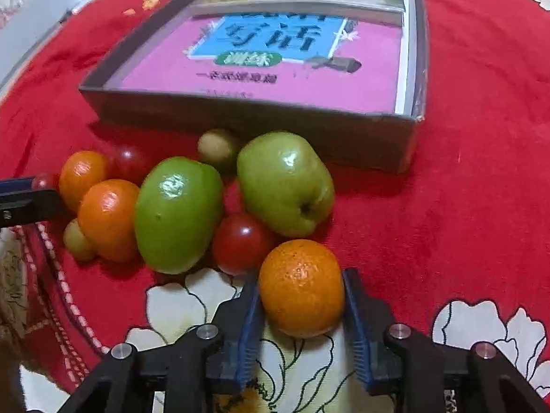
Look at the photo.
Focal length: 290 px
Tell me the distance from the viewpoint to the green apple at (285, 183).
Answer: 11.2 cm
Would the green apple at (285, 183) make it through a 2.5 cm-wide passage? Reply YES or NO.
Answer: NO
